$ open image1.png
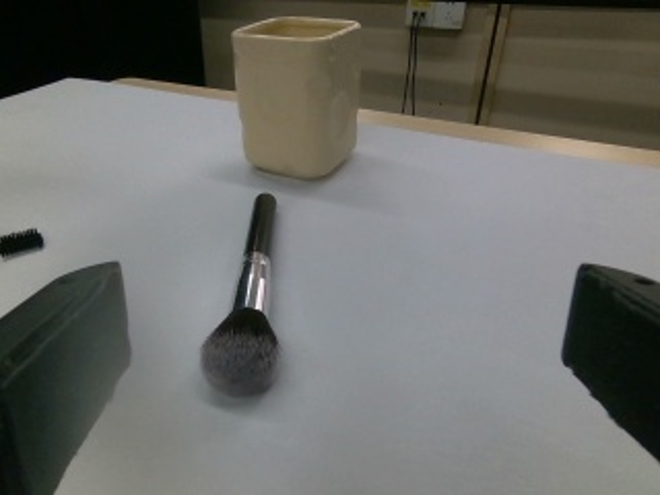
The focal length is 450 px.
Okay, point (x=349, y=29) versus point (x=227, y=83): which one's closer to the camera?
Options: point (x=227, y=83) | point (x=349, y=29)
point (x=349, y=29)
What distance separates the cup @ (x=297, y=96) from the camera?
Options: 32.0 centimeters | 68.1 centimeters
32.0 centimeters
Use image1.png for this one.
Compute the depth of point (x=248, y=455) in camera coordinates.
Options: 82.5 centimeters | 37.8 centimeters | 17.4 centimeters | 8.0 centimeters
17.4 centimeters
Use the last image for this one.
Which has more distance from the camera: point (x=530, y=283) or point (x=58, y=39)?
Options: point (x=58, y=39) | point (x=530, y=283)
point (x=58, y=39)
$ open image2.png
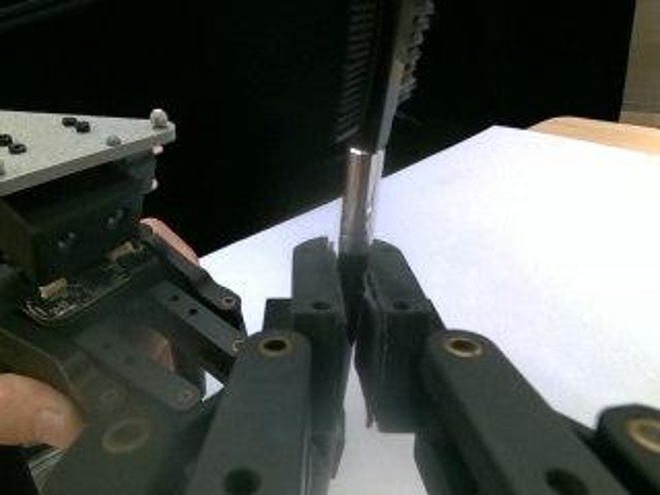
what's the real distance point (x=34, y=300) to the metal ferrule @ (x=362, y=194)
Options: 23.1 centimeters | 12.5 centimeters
12.5 centimeters
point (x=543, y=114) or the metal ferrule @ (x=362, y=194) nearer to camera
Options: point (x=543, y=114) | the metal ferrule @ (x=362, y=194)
the metal ferrule @ (x=362, y=194)
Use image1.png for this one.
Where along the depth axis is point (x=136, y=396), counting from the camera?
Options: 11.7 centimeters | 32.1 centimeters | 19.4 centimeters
19.4 centimeters
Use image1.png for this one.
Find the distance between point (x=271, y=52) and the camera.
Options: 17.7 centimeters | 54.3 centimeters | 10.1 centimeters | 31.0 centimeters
31.0 centimeters
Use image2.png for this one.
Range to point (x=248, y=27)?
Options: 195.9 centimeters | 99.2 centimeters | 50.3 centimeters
99.2 centimeters
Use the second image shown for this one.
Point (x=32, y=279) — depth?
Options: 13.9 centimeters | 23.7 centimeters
13.9 centimeters
